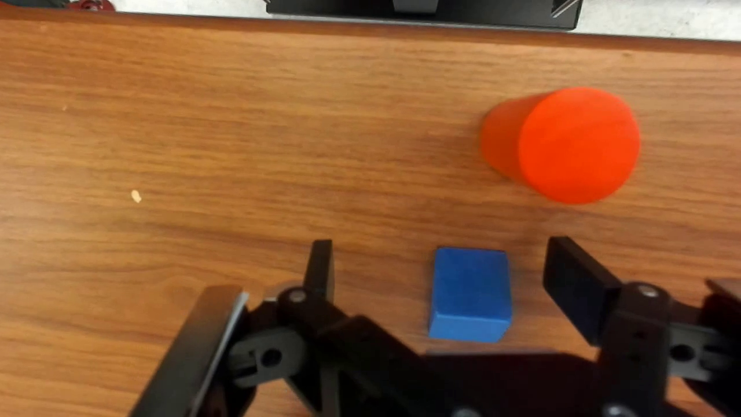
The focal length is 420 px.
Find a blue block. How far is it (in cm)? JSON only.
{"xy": [469, 289], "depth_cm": 16.4}
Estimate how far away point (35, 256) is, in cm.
19.8
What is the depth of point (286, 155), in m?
0.177
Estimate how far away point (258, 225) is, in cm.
18.4
